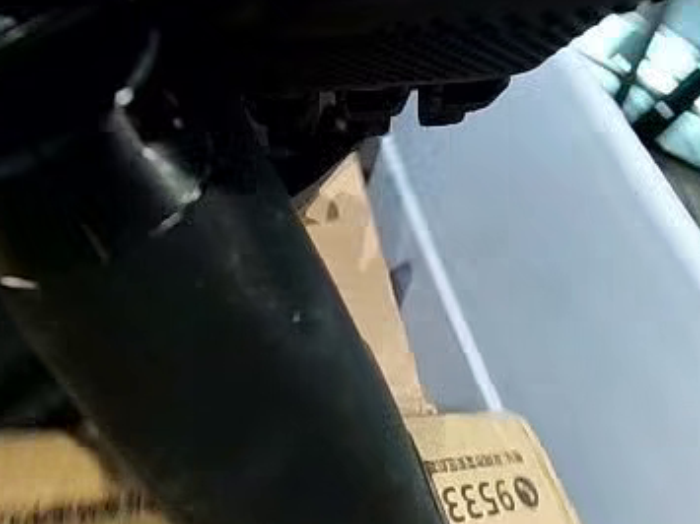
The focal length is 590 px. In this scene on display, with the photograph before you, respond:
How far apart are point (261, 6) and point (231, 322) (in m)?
0.029

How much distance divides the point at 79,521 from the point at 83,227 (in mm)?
51

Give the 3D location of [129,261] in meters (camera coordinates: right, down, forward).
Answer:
(-0.020, 0.000, 0.053)

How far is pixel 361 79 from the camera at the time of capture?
0.063 meters

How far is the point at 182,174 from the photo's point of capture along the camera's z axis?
0.176 feet

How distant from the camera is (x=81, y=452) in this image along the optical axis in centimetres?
8.5

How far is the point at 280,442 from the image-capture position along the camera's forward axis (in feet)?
0.210

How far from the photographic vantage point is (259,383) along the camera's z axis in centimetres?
6.1

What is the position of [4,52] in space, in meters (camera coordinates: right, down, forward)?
(-0.028, -0.017, 0.048)

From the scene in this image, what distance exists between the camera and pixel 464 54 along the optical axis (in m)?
0.061

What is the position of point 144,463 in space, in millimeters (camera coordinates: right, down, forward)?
(-22, 22, 62)

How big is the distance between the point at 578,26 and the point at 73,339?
5.6cm

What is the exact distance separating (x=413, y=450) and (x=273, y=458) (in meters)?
0.023

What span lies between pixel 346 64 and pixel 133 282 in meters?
0.030

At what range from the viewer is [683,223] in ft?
0.447

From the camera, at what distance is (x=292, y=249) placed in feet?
0.208

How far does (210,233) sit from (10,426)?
8.4 centimetres

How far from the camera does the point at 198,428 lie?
0.061 metres
